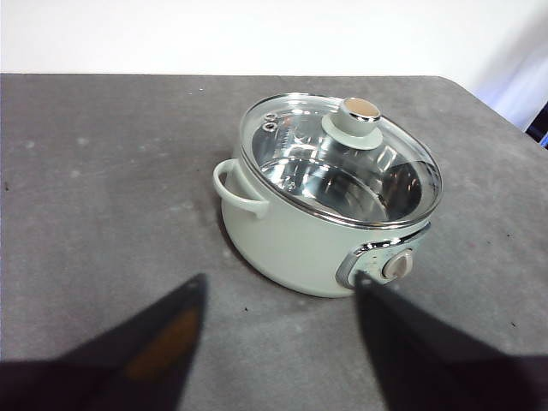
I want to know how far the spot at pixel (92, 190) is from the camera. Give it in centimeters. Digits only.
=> 49.3
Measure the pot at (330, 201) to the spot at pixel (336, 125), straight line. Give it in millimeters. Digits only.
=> 148
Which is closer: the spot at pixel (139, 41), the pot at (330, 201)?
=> pot at (330, 201)
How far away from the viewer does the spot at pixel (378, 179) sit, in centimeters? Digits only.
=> 52.7
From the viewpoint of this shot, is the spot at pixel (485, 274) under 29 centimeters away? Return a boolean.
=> False
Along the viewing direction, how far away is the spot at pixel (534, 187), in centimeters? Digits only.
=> 76.3
